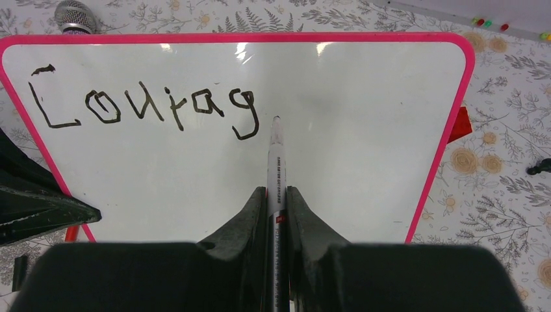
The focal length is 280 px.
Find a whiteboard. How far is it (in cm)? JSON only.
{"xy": [362, 90], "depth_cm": 21.7}
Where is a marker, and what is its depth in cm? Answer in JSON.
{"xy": [276, 294], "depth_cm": 9.3}
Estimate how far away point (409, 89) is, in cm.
21.7
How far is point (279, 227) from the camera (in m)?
0.115
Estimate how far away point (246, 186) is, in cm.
26.5
